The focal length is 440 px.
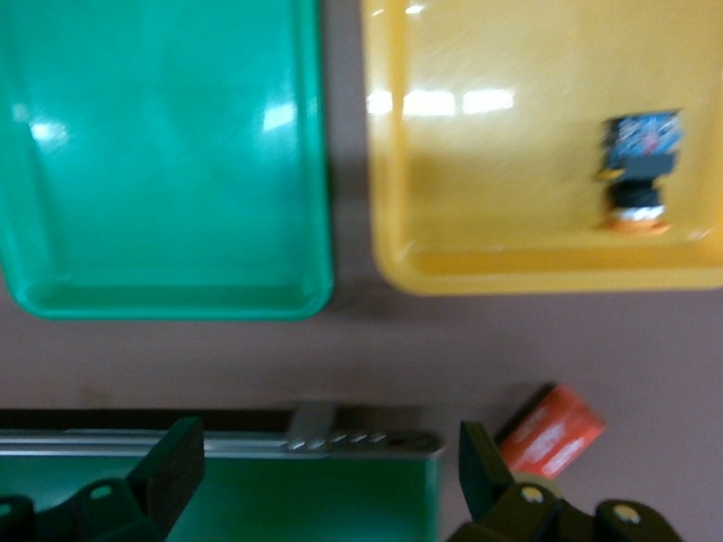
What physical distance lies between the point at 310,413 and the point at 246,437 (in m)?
0.054

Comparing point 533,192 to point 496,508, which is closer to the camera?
point 496,508

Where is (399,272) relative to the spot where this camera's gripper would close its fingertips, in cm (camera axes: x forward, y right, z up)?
(14.9, 3.6, 6.0)

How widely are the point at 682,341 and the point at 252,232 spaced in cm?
34.6

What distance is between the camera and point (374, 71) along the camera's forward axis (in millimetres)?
273

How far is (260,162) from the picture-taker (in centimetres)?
31.9

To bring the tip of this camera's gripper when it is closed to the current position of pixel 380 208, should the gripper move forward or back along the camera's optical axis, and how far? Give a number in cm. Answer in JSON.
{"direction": "forward", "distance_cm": 13.7}

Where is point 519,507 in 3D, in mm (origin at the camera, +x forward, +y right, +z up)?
(100, 36, -54)

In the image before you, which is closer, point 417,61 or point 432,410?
point 417,61

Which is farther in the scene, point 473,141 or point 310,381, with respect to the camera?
point 310,381

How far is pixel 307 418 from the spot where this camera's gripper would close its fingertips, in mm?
202

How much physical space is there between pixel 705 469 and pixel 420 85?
39.7 centimetres

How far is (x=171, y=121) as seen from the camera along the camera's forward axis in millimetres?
316

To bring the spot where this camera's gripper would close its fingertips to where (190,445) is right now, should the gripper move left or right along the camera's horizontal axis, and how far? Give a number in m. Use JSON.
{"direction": "left", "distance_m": 0.045}

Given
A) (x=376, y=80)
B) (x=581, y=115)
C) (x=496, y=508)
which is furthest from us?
(x=581, y=115)

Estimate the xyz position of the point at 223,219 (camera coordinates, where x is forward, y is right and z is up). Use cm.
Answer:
(33.4, -10.8, 4.1)

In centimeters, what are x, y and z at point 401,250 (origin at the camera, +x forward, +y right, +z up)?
(31.8, 2.7, 1.6)

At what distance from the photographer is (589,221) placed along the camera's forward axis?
1.043ft

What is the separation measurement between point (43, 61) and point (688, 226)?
479 millimetres

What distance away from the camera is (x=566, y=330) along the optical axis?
343mm

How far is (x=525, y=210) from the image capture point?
31.8 cm

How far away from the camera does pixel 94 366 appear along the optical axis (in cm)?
38.0

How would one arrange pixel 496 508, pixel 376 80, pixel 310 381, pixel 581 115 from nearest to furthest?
1. pixel 496 508
2. pixel 376 80
3. pixel 581 115
4. pixel 310 381

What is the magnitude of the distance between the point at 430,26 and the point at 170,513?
0.299 meters

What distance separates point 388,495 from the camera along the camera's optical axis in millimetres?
319

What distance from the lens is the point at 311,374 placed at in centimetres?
36.8

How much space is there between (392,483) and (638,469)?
0.227 meters
